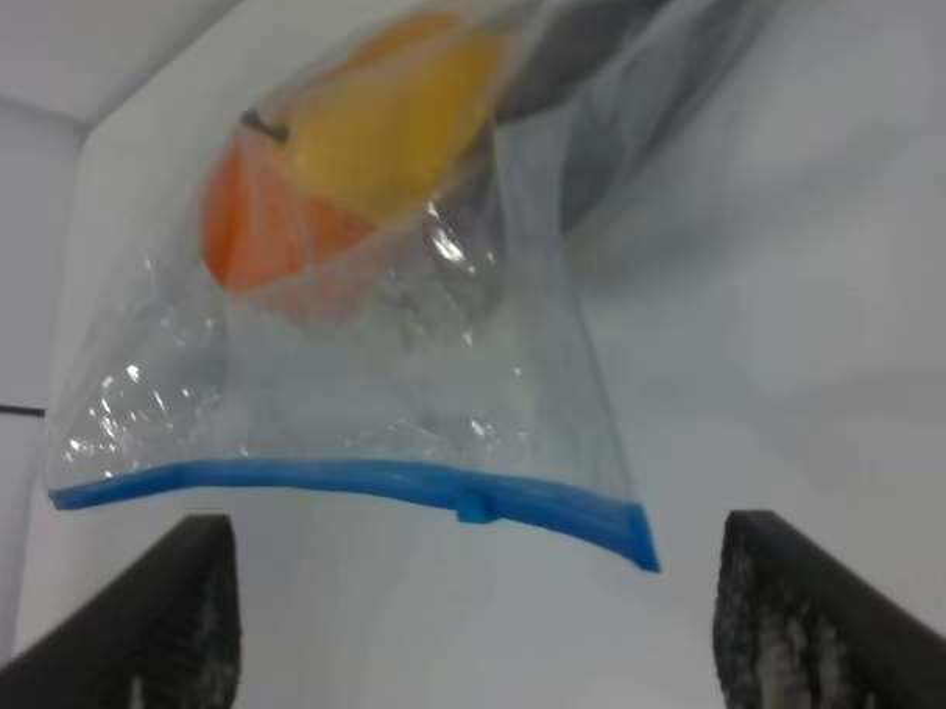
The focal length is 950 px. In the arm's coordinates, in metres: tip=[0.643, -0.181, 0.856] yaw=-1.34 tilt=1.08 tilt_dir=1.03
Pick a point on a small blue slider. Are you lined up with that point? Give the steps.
Small blue slider: at (476, 504)
Where the gripper would land if lowered straight down: (927, 582)
Offset right in the picture ≈ -0.054 m
Offset up in the picture ≈ 0.015 m
Picture right, in the arm's axes = (cos(yaw), sin(yaw)) = (cos(-1.34), sin(-1.34)) = (0.229, -0.973)
Picture up, in the arm's axes = (-sin(yaw), cos(yaw)) = (0.973, 0.229)
Move = offset right · picture right + offset up · picture up = -0.054 · (0.229, -0.973) + 0.015 · (0.973, 0.229) = (0.002, 0.056) m
Goal = tip + move = (0.643, -0.181) + (0.002, 0.056) = (0.645, -0.125) m
Distance to move = √(0.002² + 0.056²) = 0.056 m
Lined up (within 0.02 m)? 0.056 ≥ 0.02, so no
